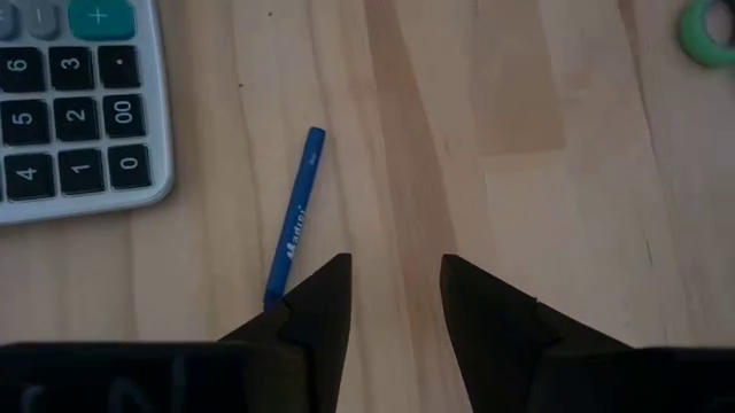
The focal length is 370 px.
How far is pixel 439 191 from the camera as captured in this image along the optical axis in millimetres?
177

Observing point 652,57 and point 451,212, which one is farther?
point 652,57

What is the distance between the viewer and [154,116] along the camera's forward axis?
15.7 centimetres

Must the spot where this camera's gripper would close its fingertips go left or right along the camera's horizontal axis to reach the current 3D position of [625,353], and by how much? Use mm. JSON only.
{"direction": "right", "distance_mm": 19}

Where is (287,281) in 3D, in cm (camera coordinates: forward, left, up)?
(16.5, 3.6, -3.2)

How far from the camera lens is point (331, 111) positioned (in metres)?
0.176

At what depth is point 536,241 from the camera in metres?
0.179

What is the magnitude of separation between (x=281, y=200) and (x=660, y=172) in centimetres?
19.3

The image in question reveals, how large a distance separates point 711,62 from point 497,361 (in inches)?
9.11

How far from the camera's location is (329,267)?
9.4cm

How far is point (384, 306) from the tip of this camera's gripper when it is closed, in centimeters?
6.3

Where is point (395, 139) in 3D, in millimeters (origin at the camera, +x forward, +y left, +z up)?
(178, -12, 34)

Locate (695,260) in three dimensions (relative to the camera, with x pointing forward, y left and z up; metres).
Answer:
(0.187, -0.165, -0.026)

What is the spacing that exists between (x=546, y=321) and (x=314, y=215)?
0.393 feet

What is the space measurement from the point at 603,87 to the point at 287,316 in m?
0.204

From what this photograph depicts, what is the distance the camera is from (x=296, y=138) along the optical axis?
0.568ft

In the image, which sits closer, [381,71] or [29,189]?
[29,189]

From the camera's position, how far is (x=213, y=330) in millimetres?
159

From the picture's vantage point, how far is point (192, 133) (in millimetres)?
168

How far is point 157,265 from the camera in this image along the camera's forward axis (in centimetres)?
16.0

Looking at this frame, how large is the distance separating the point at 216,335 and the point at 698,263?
0.236 metres

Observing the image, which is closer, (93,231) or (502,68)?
(93,231)

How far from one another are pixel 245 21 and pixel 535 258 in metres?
0.180

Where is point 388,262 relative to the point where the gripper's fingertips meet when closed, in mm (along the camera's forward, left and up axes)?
(61, 1, -5)

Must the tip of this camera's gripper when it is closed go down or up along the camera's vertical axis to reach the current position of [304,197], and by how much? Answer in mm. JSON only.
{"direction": "up", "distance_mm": 24}
